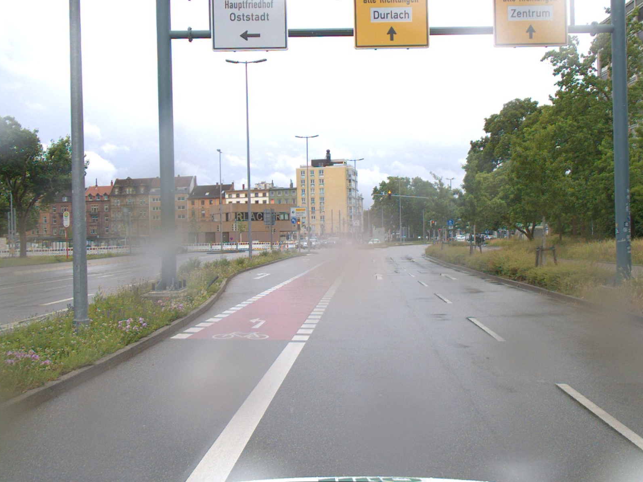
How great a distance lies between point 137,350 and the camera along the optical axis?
866 centimetres

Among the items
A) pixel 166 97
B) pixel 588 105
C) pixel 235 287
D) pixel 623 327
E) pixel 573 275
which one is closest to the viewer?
pixel 623 327

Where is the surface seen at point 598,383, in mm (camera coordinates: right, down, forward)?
(2965, 1459, 6900)

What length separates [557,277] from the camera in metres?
18.2

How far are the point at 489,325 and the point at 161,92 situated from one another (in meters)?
8.84

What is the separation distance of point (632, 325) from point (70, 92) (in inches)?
401

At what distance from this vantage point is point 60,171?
53384 millimetres

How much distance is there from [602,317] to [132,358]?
9.04 meters

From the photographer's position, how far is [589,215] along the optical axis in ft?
144

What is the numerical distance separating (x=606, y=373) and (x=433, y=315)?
19.8 ft

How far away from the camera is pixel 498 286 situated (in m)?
21.3

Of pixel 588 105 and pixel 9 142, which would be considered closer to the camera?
pixel 588 105

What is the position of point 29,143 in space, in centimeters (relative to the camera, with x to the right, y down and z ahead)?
(-2311, -735, 5195)

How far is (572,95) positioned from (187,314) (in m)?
37.9

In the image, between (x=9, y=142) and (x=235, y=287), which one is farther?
(x=9, y=142)

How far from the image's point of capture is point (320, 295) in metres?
18.0

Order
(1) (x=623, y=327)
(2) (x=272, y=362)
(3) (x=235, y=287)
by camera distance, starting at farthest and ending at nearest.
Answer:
(3) (x=235, y=287), (1) (x=623, y=327), (2) (x=272, y=362)

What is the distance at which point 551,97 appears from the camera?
158 feet

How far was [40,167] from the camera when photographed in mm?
52479

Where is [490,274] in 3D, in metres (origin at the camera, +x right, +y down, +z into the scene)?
(7.08, 1.32, 26.95)

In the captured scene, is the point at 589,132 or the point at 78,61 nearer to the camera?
the point at 78,61

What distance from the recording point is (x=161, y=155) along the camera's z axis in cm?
1495

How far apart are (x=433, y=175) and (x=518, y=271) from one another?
2755 cm
